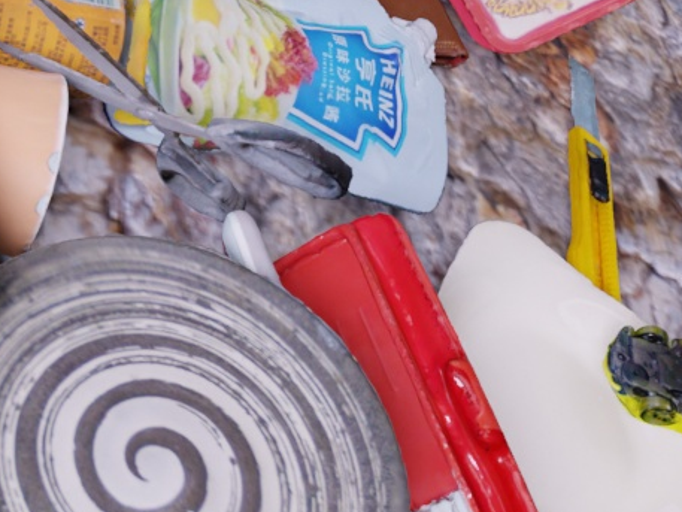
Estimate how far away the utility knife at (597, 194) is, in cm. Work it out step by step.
Edge pixels: (576, 61), (595, 285)
True size across the view ≈ 13.0 cm
Size in pixels = √((595 - 576)² + (285 - 61)²) = 225 px
Focal length ≈ 1370 px
Depth = focal length × true size / size in pixels = 1370 × 13.0 / 225 = 79.2 cm
